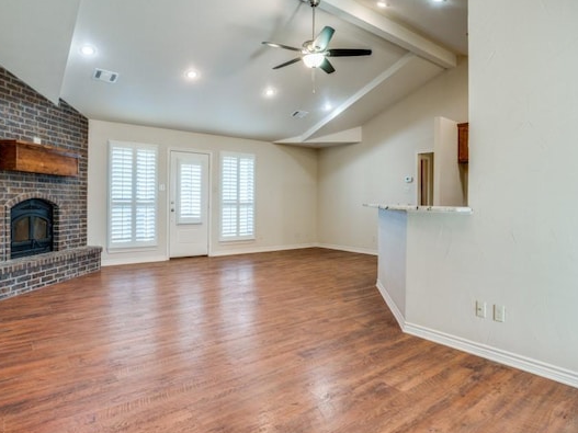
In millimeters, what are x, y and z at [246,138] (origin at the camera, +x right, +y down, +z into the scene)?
(-937, -1701, 7856)

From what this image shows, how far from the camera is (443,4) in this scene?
4125mm

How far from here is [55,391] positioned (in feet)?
7.03

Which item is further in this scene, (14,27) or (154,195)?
(154,195)

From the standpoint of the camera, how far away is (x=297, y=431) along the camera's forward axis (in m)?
1.81

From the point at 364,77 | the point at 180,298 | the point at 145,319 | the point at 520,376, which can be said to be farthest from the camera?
the point at 364,77

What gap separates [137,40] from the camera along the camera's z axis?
4.20 m

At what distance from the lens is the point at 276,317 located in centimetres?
357

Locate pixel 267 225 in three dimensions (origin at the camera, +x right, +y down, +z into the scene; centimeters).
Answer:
(-51, 20, 835)

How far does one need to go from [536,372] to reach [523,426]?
0.74 meters

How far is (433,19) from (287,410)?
4.72m

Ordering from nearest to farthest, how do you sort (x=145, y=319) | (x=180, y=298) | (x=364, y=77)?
(x=145, y=319) → (x=180, y=298) → (x=364, y=77)

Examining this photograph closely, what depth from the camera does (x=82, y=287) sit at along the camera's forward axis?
4.65m

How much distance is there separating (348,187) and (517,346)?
5.96 metres

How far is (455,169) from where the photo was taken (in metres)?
3.53

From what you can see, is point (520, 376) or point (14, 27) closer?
point (520, 376)

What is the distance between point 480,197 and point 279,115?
15.6 ft

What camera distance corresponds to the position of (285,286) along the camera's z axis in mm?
4850

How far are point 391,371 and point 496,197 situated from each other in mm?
1468

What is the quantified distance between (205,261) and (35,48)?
4.15 m

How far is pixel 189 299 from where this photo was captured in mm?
4162

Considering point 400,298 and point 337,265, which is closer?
point 400,298

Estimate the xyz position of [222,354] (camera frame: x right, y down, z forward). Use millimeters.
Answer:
(-503, 1038, 2694)
